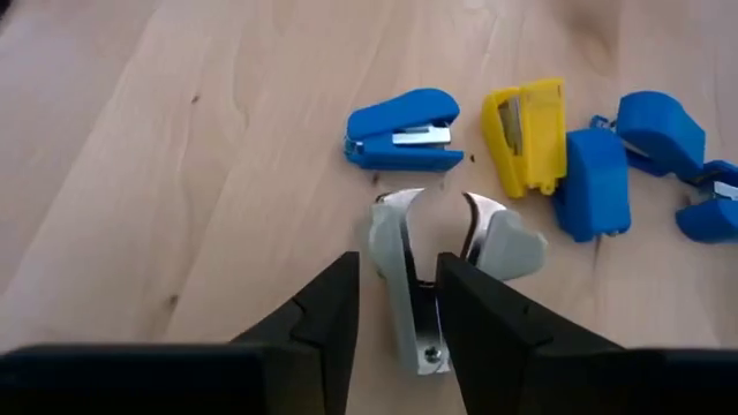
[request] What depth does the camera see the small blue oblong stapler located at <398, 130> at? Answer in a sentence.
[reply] From the lens, the small blue oblong stapler located at <398, 130> is about 4.8 inches away.
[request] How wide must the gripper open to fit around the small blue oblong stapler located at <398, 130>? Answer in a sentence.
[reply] The true width of the small blue oblong stapler located at <398, 130> is 1.3 inches.
